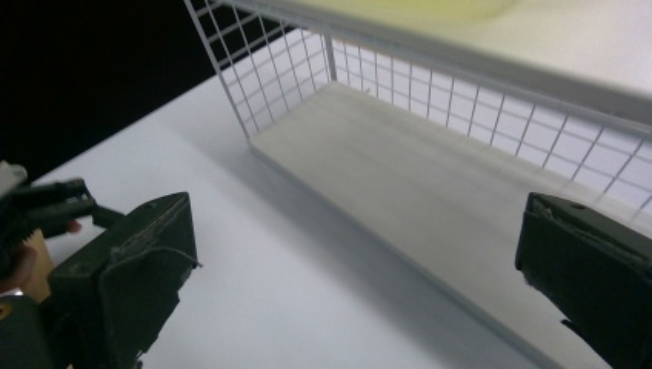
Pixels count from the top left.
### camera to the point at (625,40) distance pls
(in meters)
0.113 m

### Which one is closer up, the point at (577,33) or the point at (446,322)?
the point at (577,33)

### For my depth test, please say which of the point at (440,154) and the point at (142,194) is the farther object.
the point at (142,194)

